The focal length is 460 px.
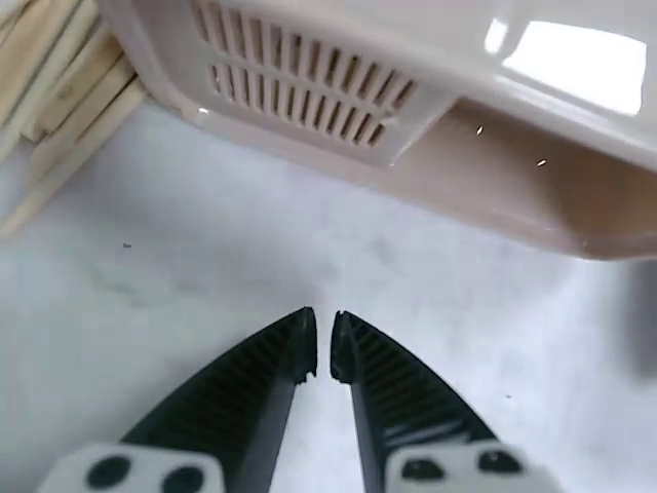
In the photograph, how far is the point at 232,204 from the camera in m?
0.166

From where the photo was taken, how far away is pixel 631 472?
17.6cm

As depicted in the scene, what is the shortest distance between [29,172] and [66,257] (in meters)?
0.031

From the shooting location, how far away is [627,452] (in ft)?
0.584

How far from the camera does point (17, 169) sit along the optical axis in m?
0.154

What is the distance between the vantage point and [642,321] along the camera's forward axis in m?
0.186

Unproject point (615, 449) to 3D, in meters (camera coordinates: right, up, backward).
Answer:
(0.112, -0.080, -0.178)

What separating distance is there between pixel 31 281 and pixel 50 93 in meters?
0.062

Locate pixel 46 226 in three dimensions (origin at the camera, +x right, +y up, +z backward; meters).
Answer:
(-0.092, 0.004, -0.157)

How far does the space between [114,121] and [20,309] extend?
0.228 ft

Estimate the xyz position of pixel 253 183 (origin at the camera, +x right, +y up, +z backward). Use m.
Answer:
(-0.025, 0.020, -0.168)

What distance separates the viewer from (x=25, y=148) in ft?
0.515

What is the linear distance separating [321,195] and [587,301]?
0.112 metres

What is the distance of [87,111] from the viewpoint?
0.158 metres

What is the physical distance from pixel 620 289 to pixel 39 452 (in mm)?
217

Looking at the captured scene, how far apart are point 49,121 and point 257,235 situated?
7.7 centimetres

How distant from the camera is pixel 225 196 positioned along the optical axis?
166 mm

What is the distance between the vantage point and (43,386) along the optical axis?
0.151 meters
